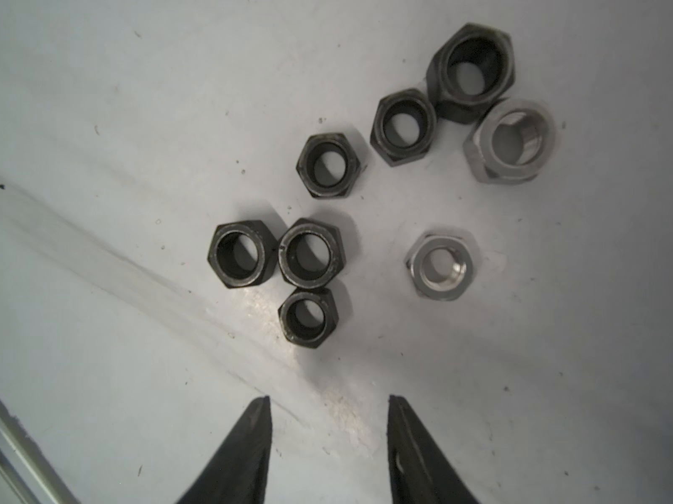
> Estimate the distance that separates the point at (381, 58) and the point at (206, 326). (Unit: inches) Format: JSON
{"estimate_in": 4.8}
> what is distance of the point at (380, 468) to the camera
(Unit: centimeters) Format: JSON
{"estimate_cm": 11.8}
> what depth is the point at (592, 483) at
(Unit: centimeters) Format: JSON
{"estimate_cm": 10.9}
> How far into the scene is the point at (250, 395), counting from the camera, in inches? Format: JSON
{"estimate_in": 4.8}
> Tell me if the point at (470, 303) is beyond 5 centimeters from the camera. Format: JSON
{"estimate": true}
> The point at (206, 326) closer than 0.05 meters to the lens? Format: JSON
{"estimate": false}
